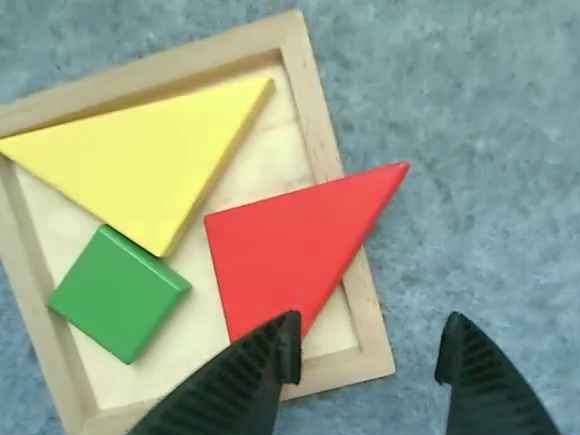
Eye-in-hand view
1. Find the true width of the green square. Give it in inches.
Just about 1.4 inches.
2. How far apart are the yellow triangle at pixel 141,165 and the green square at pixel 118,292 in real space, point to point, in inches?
Best guess: 1.7 inches.
